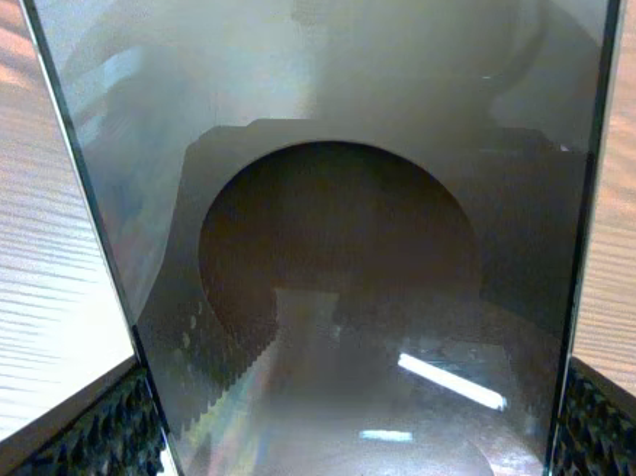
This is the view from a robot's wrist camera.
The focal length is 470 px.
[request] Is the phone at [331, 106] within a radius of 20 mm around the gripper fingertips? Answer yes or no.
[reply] no
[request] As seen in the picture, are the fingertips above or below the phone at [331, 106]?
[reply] below
